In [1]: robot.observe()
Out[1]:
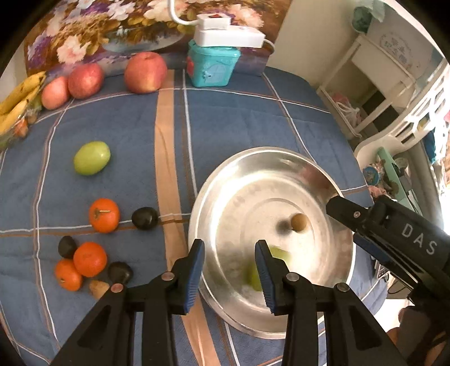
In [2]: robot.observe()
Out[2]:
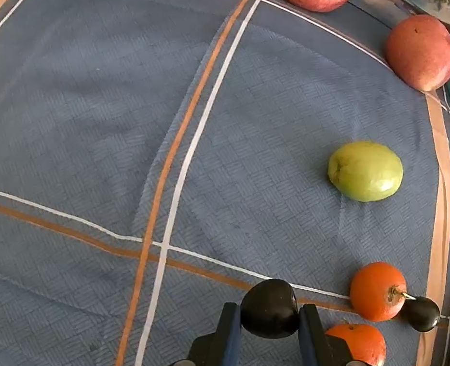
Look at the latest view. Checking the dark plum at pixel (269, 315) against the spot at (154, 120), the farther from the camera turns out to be the spot at (154, 120).
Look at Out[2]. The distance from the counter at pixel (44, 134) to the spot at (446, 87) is 407 mm.
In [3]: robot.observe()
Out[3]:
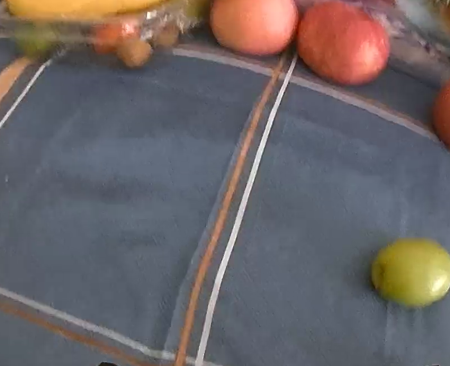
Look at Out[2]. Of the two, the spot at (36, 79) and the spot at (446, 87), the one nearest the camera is the spot at (36, 79).
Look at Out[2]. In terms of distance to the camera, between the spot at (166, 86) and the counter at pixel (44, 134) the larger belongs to the spot at (166, 86).
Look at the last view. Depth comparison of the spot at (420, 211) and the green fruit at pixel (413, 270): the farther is the spot at (420, 211).
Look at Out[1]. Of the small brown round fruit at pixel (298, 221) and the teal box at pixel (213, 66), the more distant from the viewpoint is the teal box.
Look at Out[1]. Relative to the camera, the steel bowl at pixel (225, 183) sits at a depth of 193 mm.
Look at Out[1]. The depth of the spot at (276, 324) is 149 mm.
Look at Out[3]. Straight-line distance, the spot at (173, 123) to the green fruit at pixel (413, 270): 175 mm.
